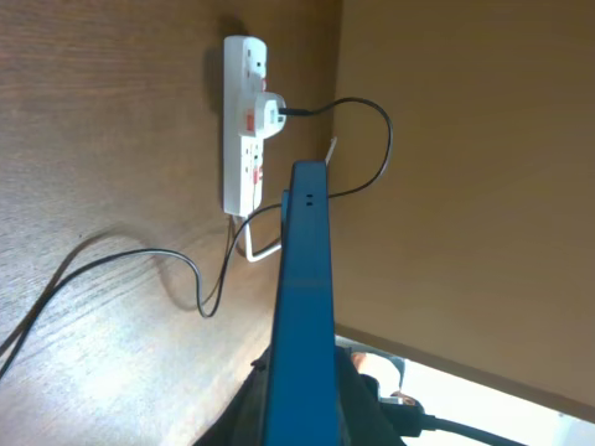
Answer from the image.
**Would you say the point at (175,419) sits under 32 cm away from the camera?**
No.

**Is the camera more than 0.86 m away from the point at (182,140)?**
No.

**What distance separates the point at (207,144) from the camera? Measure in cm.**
44.7 cm.

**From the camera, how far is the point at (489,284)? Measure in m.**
0.783 m.

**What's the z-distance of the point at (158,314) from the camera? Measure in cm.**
42.5 cm.

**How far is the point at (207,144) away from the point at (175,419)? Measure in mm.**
336 mm.

